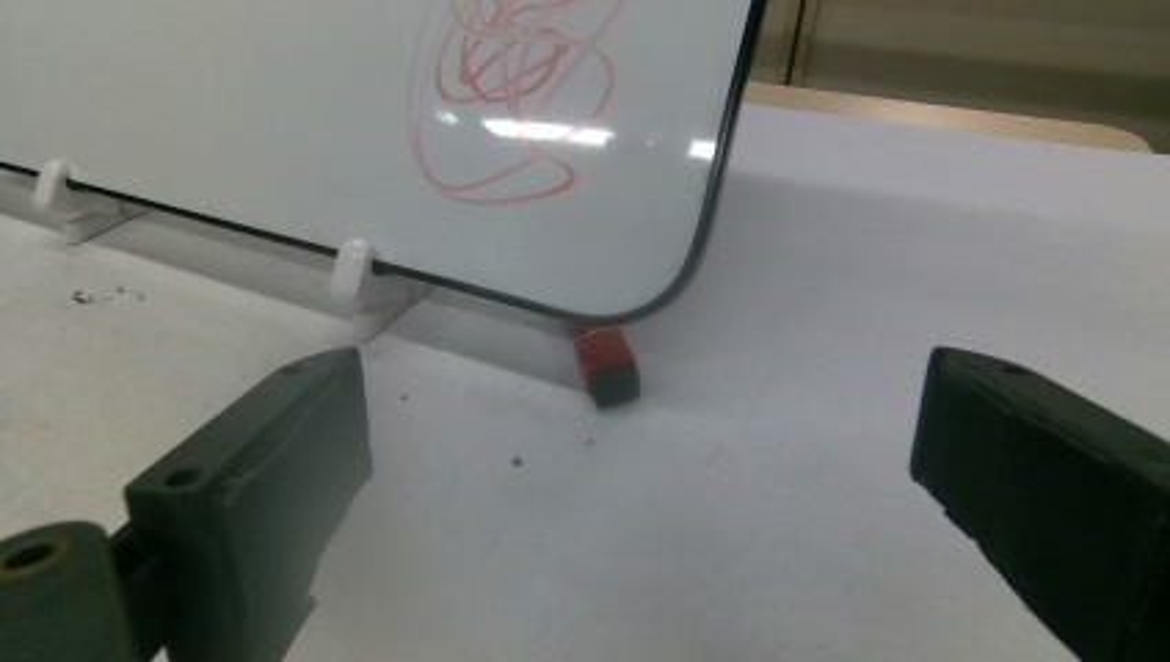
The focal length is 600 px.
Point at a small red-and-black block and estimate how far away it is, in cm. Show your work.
Position in the image: (602, 362)
Endpoints: (579, 371), (633, 357)
Apparent size = √((633 - 579)² + (371 - 357)²) = 56 px
True size ≈ 1.7 cm
Distance from the camera = focal length × true size / apparent size = 600 × 1.7 / 56 = 18.2 cm
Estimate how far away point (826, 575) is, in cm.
14.3
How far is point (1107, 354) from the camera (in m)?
0.20
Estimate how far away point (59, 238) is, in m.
0.27
